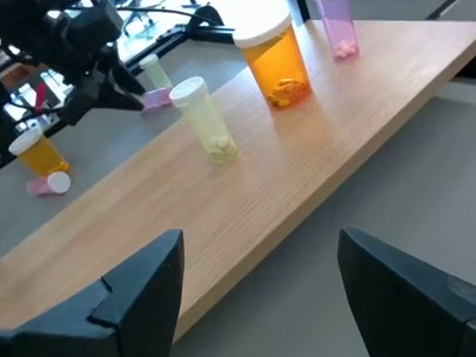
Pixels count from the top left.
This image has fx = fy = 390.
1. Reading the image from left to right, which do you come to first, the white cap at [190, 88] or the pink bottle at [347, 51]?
The white cap
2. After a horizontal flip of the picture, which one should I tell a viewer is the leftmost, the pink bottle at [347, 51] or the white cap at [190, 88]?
The pink bottle
